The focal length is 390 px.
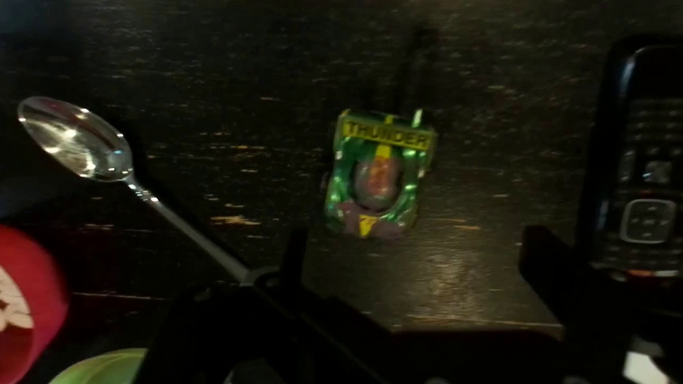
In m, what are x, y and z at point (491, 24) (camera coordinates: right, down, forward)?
(0.087, -0.097, 0.228)

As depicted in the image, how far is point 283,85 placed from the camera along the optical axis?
9.69 inches

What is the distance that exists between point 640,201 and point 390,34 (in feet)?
0.566

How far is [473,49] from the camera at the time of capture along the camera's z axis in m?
0.232

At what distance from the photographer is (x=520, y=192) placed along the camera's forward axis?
0.815ft

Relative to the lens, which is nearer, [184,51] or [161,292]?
[184,51]

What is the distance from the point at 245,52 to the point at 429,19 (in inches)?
4.42

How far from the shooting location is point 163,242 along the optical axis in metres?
0.277

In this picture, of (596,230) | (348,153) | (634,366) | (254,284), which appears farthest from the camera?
(634,366)

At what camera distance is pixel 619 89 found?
0.217 m

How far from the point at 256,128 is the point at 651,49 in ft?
0.742

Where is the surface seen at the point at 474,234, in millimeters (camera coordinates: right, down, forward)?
(87, 28, 257)

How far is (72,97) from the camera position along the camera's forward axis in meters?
0.259

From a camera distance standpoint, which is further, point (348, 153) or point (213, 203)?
point (213, 203)

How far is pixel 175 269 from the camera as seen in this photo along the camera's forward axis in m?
0.281

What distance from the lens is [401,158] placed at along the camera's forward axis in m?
0.210

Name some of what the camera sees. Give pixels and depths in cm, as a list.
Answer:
- red bowl (33, 305): 25.9 cm
- spoon (75, 140): 24.5 cm
- green toy car (378, 176): 21.3 cm
- dark remote (650, 171): 21.8 cm

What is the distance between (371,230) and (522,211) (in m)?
0.103
